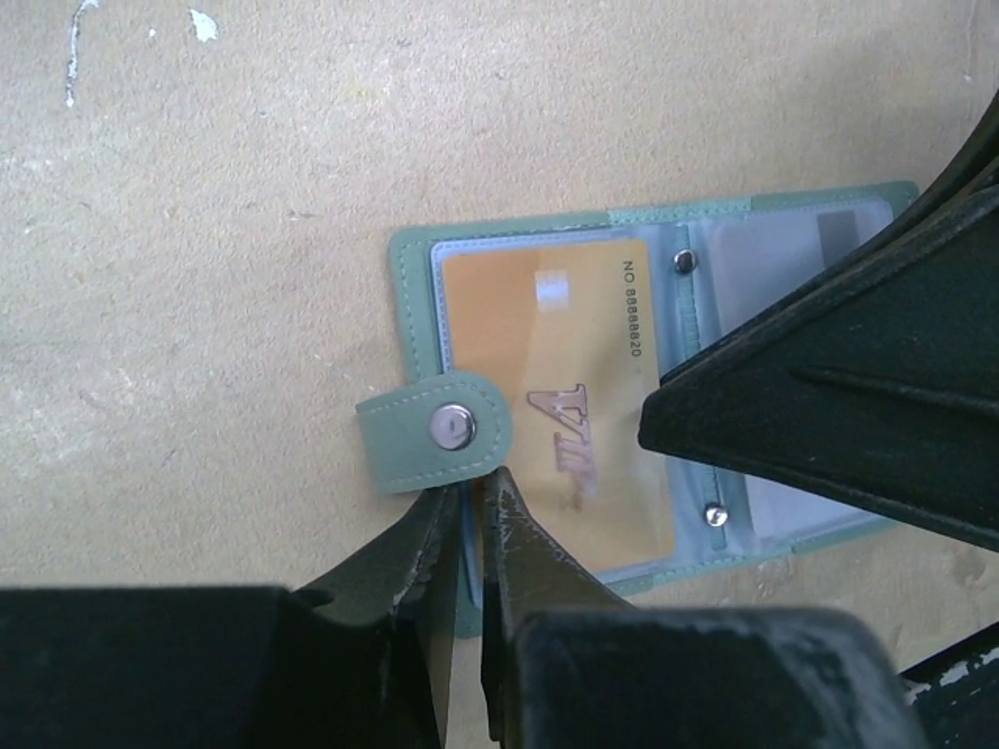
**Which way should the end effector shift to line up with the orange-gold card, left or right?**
right

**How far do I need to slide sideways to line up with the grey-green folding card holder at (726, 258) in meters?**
0.069 to the right

